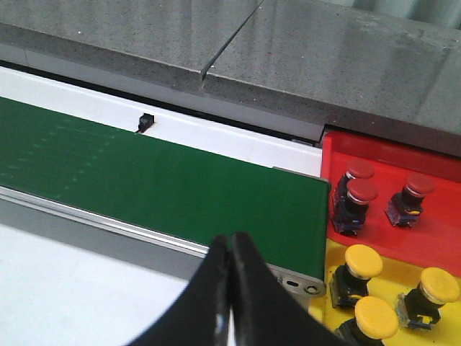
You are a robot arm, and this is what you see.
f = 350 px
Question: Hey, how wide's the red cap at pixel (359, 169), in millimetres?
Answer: From the image, the width of the red cap at pixel (359, 169) is estimated at 35 millimetres.

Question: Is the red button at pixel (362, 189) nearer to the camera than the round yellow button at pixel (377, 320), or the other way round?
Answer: Between the round yellow button at pixel (377, 320) and the red button at pixel (362, 189), the one more in the foreground is the round yellow button.

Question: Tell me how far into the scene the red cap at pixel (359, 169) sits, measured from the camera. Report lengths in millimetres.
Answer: The red cap at pixel (359, 169) has a depth from the camera of 475 millimetres.

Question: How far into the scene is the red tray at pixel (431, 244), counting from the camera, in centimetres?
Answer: In camera coordinates, the red tray at pixel (431, 244) has a depth of 48.6 centimetres.

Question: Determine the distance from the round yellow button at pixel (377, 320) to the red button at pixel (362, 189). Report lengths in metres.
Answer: The segment joining the round yellow button at pixel (377, 320) and the red button at pixel (362, 189) has a length of 0.172 metres.

